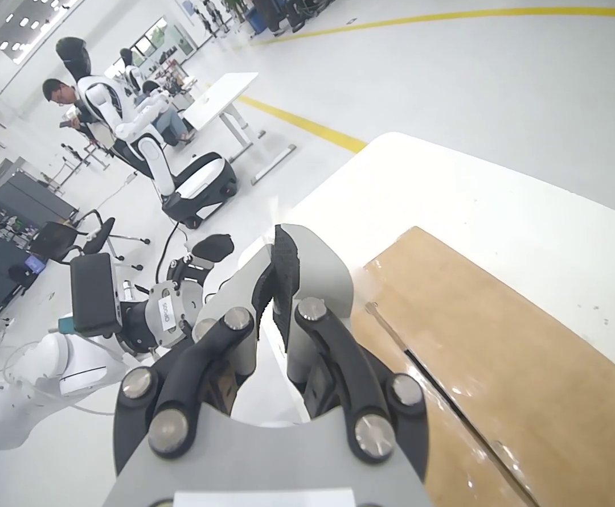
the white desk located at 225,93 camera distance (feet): 6.4
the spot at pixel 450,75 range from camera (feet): 5.8
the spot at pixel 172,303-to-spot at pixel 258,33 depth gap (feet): 15.7
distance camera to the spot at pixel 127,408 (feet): 0.2
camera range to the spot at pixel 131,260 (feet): 8.7
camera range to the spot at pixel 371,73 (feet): 7.6
